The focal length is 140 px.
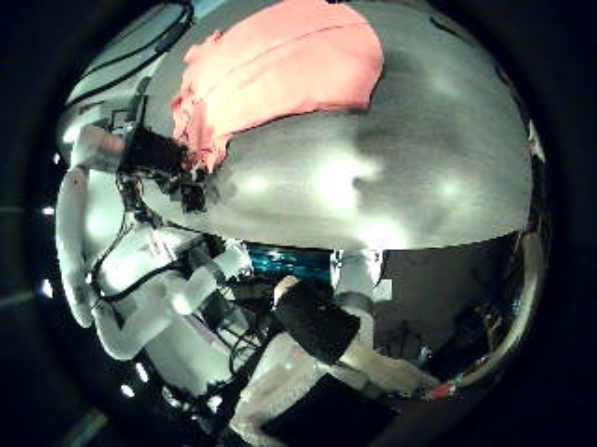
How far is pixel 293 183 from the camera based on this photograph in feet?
0.895

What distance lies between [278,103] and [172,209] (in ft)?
2.356

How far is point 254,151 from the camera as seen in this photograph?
28.3cm

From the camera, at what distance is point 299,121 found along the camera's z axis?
0.738 feet

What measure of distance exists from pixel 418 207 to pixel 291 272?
0.422 metres

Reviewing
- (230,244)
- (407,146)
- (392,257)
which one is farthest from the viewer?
(392,257)

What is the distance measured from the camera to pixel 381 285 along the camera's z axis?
1.074 metres

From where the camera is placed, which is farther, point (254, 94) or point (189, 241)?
point (189, 241)

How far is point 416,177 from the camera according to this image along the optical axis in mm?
177

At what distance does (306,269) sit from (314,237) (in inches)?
7.73

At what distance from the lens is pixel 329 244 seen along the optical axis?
11.29 inches

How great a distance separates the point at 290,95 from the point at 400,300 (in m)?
1.665

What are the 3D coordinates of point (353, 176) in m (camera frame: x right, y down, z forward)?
(0.102, -0.075, 0.223)

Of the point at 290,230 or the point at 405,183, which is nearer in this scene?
the point at 405,183

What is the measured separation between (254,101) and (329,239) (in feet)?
0.994

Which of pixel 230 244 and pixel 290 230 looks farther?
pixel 230 244

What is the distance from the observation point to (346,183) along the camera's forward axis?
0.762ft

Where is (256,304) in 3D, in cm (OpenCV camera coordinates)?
(-14.3, 32.6, 48.2)

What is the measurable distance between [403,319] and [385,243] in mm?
1695

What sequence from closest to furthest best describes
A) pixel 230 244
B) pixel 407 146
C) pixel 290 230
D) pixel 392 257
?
pixel 407 146, pixel 290 230, pixel 230 244, pixel 392 257

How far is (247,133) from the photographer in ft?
0.900

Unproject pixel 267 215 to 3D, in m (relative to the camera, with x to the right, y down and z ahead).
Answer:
(-0.061, -0.012, 0.327)

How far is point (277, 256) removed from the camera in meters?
0.479
